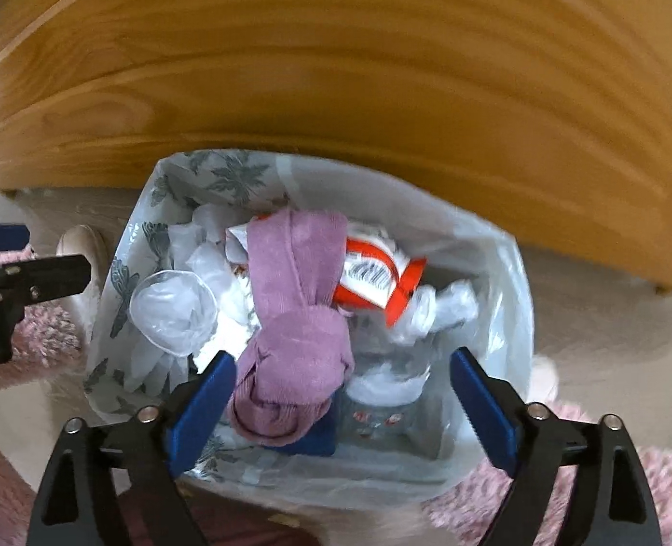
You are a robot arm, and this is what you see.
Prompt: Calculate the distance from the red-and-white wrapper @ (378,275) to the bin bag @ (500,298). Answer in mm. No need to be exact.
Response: 76 millimetres

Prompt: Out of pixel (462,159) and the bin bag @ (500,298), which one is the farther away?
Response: Pixel (462,159)

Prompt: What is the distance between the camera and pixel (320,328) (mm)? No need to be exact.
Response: 162 millimetres

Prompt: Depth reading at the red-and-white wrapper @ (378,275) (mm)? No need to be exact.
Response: 170 millimetres

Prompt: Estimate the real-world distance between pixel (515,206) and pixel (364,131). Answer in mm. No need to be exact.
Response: 154 millimetres

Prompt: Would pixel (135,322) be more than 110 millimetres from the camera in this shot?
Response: Yes

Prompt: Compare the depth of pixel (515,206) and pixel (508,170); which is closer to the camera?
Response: Pixel (508,170)

